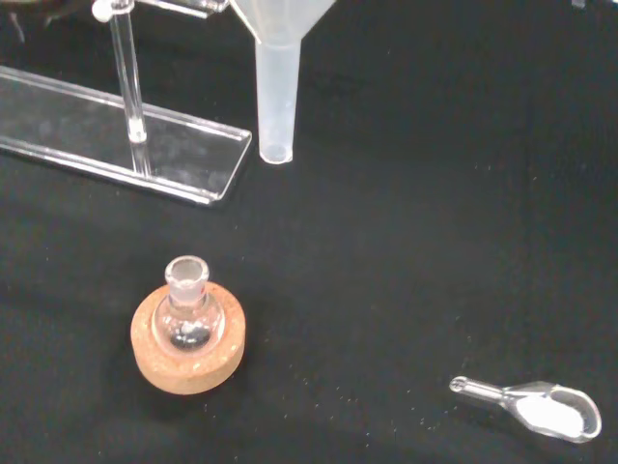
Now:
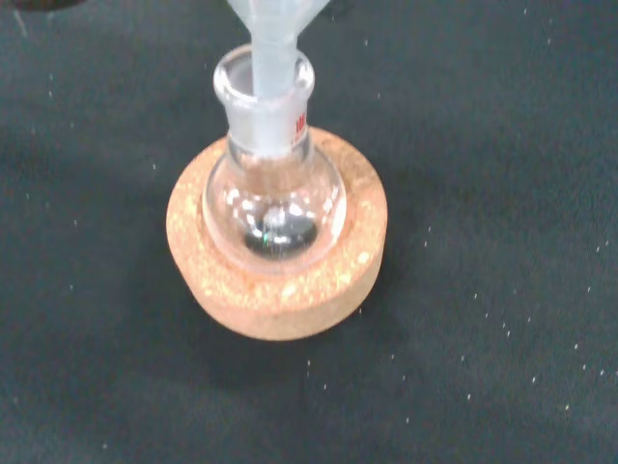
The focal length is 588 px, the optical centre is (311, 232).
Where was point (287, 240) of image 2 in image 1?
[194, 340]
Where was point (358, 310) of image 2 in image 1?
[232, 376]
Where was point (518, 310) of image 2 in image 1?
[312, 372]
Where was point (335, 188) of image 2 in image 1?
[219, 314]
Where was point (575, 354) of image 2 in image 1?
[338, 391]
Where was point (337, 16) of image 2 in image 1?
[220, 211]
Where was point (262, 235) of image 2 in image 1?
[181, 338]
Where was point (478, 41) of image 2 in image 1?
[297, 226]
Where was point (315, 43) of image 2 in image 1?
[207, 226]
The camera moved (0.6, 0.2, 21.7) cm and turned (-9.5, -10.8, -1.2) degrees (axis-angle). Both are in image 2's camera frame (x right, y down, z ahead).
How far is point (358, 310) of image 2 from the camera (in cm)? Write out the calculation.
Match in image 1: (232, 376)
Lens distortion: small
Without the rotation = (232, 376) rotated by (9.5, 10.8, 1.2) degrees = (342, 274)
Parallax in y = 274 - 310 = -36 px
Pixels from centre = 274 - 232 = 42 px
Depth = (focal length * move down - pixels from centre * move ahead) / parallax = (588 * 0.2 - 42 * 21.7) / (-36) = (117.6 - 911.4) / (-36) = -793.8 / (-36) = 22.0 cm
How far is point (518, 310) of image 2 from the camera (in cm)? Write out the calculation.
Match in image 1: (312, 372)
Lens distortion: small
Without the rotation = (312, 372) rotated by (9.5, 10.8, 1.2) degrees = (421, 274)
Parallax in x = 421 - 518 = -97 px
Pixels from centre = 421 - 311 = 110 px
Depth = (focal length * move right - pixels from centre * move ahead) / parallax = (588 * 0.6 - 110 * 21.7) / (-97) = (352.8 - 2387) / (-97) = -2034.2 / (-97) = 21.0 cm
